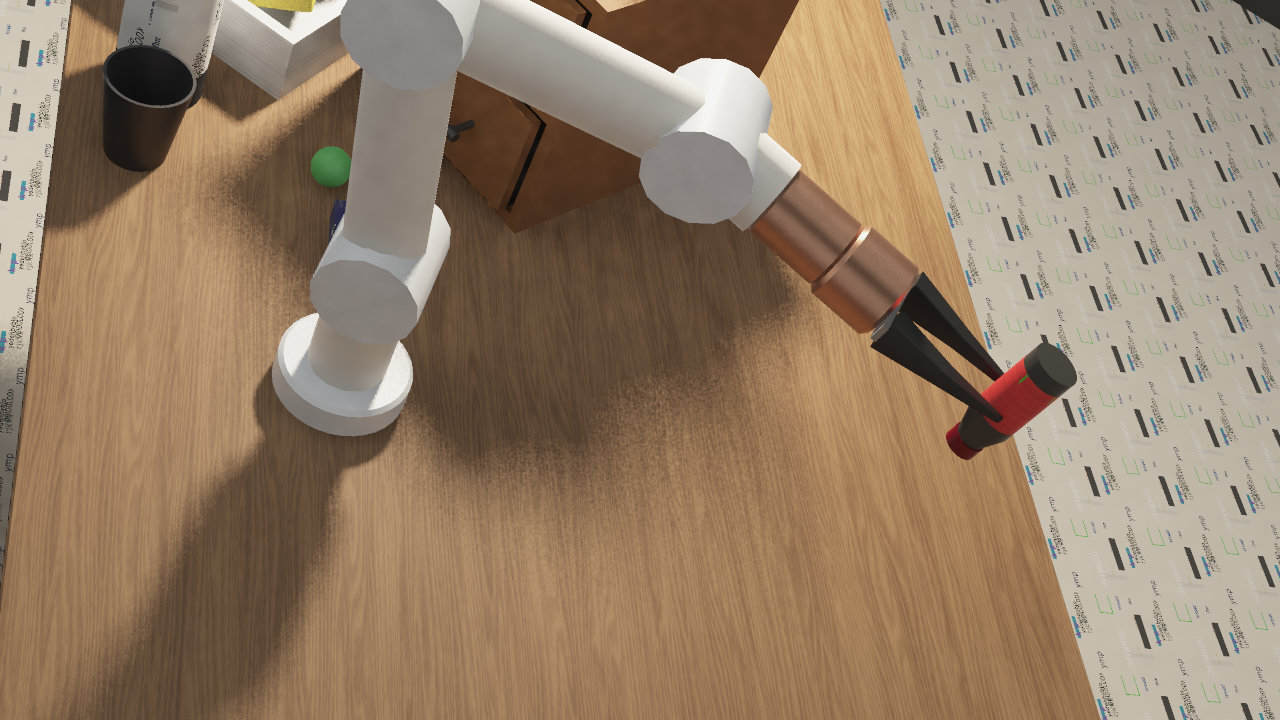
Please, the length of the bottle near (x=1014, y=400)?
0.4 ft end to end.
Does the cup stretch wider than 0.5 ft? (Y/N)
N
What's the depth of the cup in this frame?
Estimated at 5.6 ft.
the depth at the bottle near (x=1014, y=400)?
Close to 4.9 ft.
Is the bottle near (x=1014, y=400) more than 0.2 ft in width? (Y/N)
N
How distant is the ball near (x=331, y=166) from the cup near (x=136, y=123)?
0.6 ft
